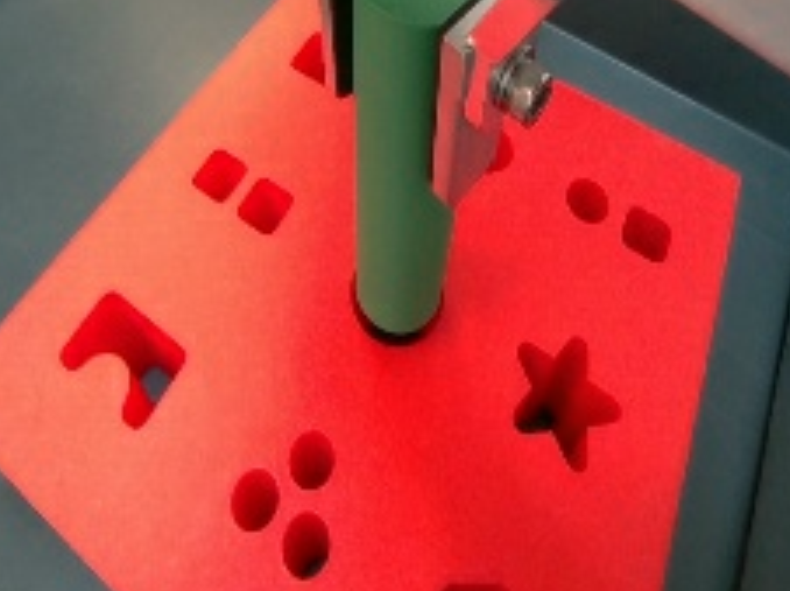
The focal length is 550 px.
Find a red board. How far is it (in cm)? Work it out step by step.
Pixel: (515, 410)
Edge pixels: (66, 250), (680, 495)
Apparent span = √((680 − 66)² + (495 − 250)²) = 661 px
Physical span ≈ 23.3 cm
Distance = focal length × physical span ÷ apparent span = 550 × 23.3 ÷ 661 = 19.4 cm
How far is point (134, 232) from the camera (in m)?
0.22
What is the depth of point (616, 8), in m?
0.33
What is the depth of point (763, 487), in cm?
21.7
